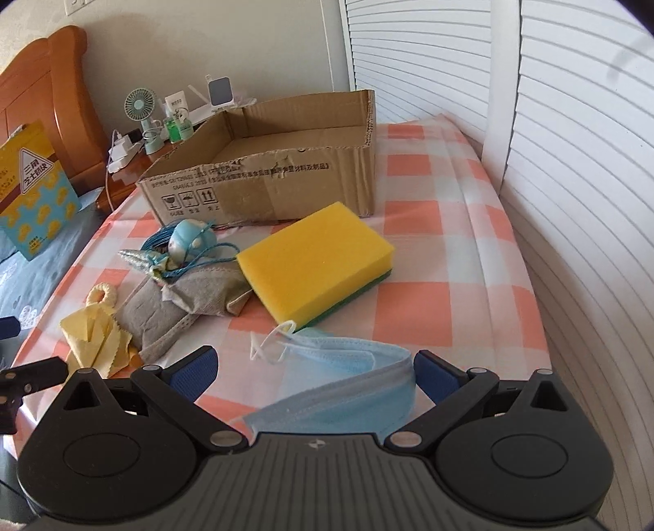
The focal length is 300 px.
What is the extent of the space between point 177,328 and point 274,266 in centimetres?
9.7

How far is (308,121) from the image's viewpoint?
0.444 meters

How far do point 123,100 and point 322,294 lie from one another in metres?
1.094

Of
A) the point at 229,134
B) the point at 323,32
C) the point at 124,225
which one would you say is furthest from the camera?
the point at 323,32

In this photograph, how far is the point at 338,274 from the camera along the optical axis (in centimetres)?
20.5

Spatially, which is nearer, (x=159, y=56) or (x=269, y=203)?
(x=269, y=203)

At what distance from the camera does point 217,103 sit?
701 mm

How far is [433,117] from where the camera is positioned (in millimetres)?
516

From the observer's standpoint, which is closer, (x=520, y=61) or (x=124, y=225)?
(x=520, y=61)

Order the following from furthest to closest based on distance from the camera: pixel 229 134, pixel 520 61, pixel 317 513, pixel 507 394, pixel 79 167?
pixel 79 167 → pixel 229 134 → pixel 520 61 → pixel 507 394 → pixel 317 513

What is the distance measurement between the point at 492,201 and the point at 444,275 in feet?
0.436

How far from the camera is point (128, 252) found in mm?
256

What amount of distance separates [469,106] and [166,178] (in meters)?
0.455

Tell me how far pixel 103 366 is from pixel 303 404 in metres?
0.195

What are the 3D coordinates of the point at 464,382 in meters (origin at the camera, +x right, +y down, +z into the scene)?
(0.050, 0.034, 0.090)

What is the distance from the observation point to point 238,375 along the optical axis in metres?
0.202

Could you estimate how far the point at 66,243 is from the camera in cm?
56.6

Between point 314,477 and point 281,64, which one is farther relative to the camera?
point 281,64

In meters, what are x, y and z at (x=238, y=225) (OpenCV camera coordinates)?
(-0.084, -0.059, 0.316)

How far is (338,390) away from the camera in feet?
0.395

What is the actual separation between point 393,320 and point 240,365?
0.371 ft

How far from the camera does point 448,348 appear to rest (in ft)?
0.612

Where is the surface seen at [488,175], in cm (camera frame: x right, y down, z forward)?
(24.1, -14.8, 36.0)
